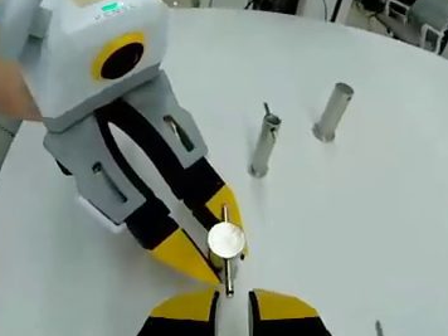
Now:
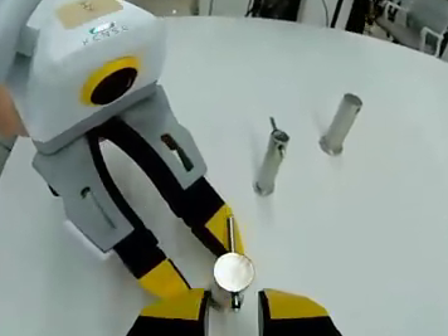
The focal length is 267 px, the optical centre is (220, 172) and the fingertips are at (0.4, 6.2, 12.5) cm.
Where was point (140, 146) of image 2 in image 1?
[143, 127]
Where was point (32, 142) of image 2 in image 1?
[40, 123]
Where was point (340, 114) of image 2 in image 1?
[332, 102]
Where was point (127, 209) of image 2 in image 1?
[138, 181]
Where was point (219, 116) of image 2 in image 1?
[217, 103]
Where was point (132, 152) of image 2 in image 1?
[134, 135]
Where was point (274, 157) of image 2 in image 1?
[268, 140]
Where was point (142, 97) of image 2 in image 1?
[145, 80]
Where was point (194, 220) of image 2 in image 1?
[195, 201]
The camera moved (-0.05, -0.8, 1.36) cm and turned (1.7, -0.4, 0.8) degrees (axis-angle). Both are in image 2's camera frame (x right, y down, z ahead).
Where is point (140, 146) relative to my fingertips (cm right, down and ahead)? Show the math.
In image 1: (143, 127)
Lens distortion: too large to triangulate
Depth by eye ≈ 14.9 cm
Right of the camera ≈ -4.7 cm
Down from the camera ≈ -1.5 cm
From the fingertips = (right, down, depth) - fingertips = (-4.7, -1.5, 14.9) - (0.4, 6.2, 12.5) = (-5.1, -7.7, 2.4) cm
Between the fingers? no
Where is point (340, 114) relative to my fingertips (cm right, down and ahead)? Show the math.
In image 1: (332, 102)
Lens distortion: too large to triangulate
Depth by eye ≈ 22.7 cm
Right of the camera ≈ 11.2 cm
Down from the camera ≈ -5.5 cm
From the fingertips = (right, down, depth) - fingertips = (11.2, -5.5, 22.7) - (0.4, 6.2, 12.5) = (10.8, -11.7, 10.2) cm
Between the fingers? no
